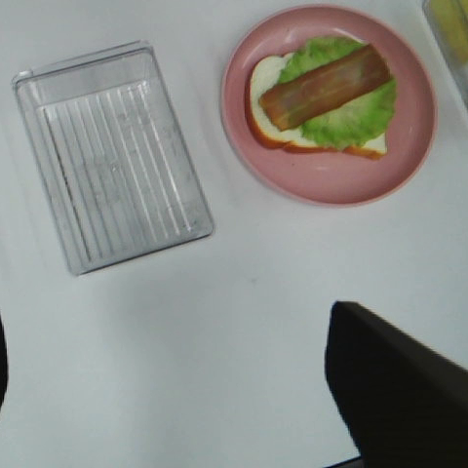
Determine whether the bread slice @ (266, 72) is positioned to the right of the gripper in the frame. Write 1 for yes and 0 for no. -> 1
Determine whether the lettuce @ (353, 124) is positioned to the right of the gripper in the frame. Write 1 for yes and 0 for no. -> 1
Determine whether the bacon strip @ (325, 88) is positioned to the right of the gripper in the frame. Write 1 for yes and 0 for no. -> 1
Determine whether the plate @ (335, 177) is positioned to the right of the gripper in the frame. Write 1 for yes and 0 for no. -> 1
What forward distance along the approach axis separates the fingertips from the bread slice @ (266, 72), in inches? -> 15
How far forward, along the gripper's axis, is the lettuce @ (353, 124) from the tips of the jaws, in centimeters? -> 36
